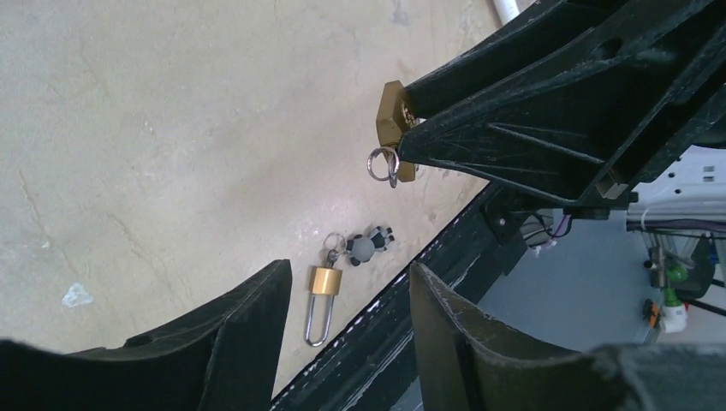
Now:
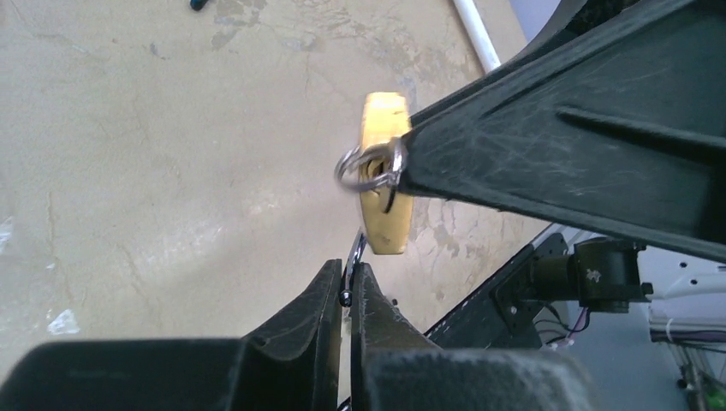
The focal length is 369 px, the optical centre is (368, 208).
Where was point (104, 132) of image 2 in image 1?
[58, 93]
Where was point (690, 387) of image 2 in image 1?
[654, 266]
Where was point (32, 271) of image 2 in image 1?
[29, 253]
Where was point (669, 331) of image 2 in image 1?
[644, 221]
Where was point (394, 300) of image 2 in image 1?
[388, 229]
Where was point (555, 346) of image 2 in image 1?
[539, 248]
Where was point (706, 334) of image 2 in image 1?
[676, 222]
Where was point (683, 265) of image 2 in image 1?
[671, 175]
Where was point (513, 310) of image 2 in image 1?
[501, 222]
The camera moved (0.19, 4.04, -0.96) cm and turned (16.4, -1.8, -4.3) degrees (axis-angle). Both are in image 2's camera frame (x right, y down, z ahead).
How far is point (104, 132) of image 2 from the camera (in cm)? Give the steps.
Same point in image 1: (58, 93)
Lens distortion: small
Corrected for the turn = (58, 93) rotated by (-16.4, 1.8, 4.3) degrees = (98, 183)
Disparity in y = 183 − 132 = 51 px
Pixels from centre = 183 − 208 = -25 px
Depth = (focal length × move down − pixels from centre × move ahead) ÷ disparity = (369 × 4.04 − (-25) × (-0.96)) ÷ 51 = (1490.76 − 24) ÷ 51 = 1466.76 ÷ 51 = 28.8 cm
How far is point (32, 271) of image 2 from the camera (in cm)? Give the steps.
Same point in image 1: (29, 253)
Lens distortion: small
Corrected for the turn = (29, 253) rotated by (-16.4, 1.8, 4.3) degrees = (21, 337)
Disparity in y = 337 − 271 = 66 px
Pixels from centre = 337 − 208 = 129 px
Depth = (focal length × move down − pixels from centre × move ahead) ÷ disparity = (369 × 4.04 − 129 × (-0.96)) ÷ 66 = (1490.76 − (-123.84)) ÷ 66 = 1614.6 ÷ 66 = 24.5 cm
